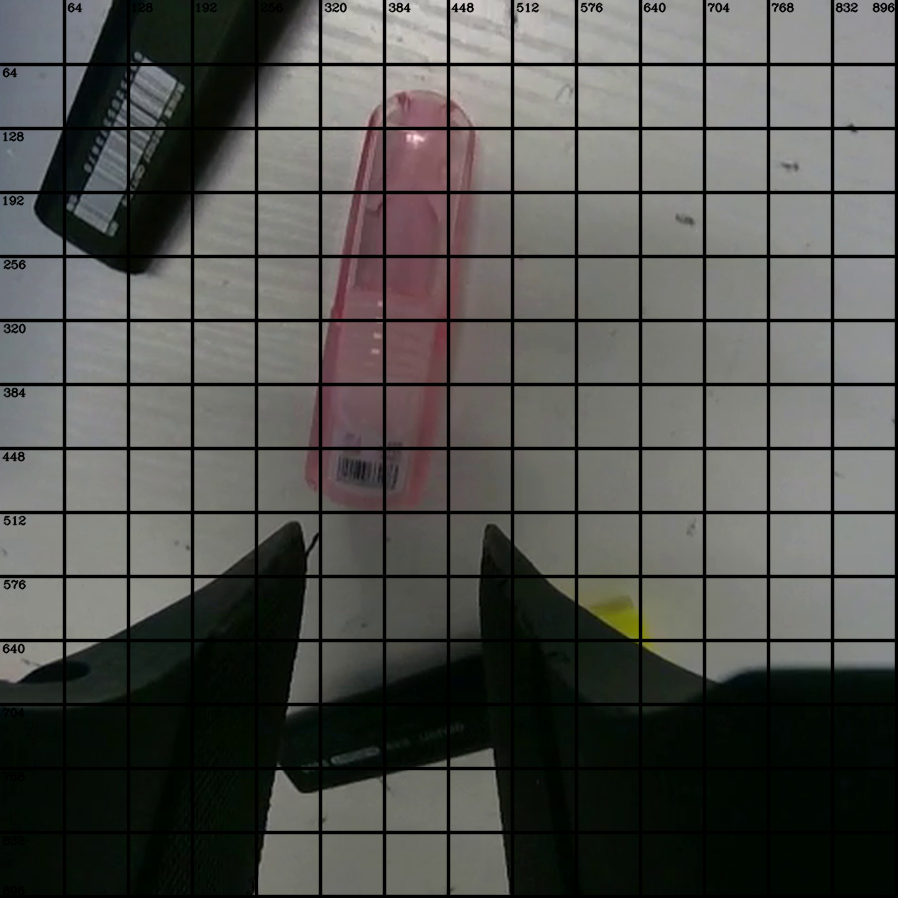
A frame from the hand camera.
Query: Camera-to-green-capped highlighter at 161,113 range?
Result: 13.0 cm
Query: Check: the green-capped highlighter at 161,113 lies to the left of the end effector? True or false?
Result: True
